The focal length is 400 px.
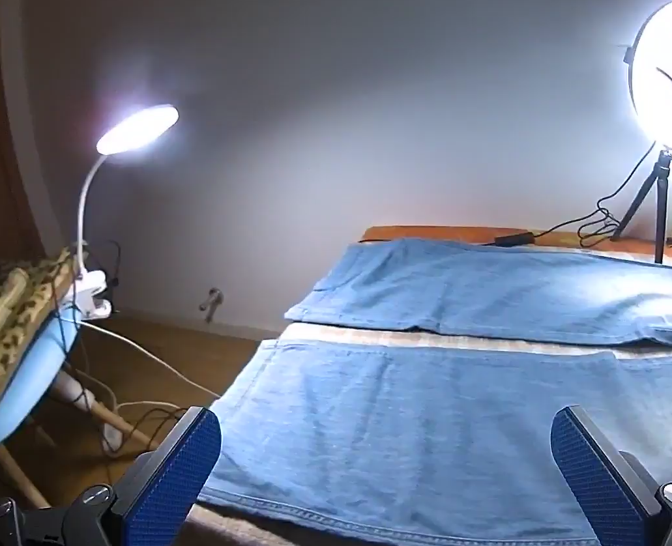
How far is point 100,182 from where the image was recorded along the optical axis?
1098mm

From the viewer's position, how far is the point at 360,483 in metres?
0.295

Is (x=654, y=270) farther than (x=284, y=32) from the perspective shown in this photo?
No

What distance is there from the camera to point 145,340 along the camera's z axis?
114.3 cm

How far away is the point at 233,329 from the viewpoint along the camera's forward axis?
3.613ft

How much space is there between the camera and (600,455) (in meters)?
0.070

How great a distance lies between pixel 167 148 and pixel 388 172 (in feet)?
1.883

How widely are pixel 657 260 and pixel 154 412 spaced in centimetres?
109.1

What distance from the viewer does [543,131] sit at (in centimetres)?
60.1

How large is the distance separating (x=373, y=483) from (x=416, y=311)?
0.258m

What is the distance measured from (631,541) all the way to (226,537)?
1.038 feet

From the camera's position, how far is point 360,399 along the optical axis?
38.1 centimetres

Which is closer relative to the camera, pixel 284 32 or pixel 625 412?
pixel 625 412

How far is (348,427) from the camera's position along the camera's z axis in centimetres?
35.0

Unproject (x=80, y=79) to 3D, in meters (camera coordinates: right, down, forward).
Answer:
(-0.799, -0.589, 0.945)

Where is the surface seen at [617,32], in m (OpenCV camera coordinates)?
(0.446, -0.414, 0.457)

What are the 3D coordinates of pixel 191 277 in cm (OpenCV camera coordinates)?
(-41.6, 1.0, 110.4)

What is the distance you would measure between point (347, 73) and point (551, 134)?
38.5 cm

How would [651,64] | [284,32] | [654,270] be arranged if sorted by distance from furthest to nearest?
1. [284,32]
2. [654,270]
3. [651,64]

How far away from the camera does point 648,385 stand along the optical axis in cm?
30.7

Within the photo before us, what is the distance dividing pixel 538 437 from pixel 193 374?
882 mm

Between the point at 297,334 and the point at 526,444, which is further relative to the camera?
the point at 297,334

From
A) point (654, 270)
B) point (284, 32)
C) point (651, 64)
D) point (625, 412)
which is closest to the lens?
point (625, 412)
